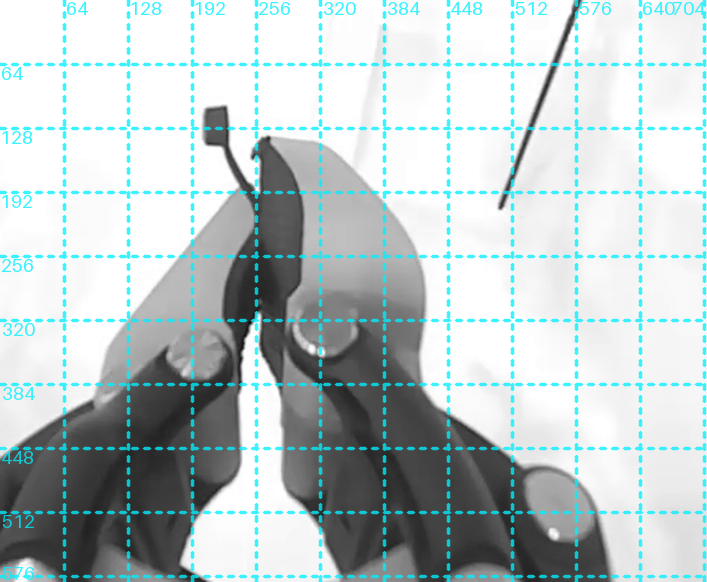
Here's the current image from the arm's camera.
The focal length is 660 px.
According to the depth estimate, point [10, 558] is 62 mm from the camera.
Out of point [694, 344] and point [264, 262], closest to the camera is point [264, 262].
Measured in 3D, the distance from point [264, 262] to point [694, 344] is 183 mm.
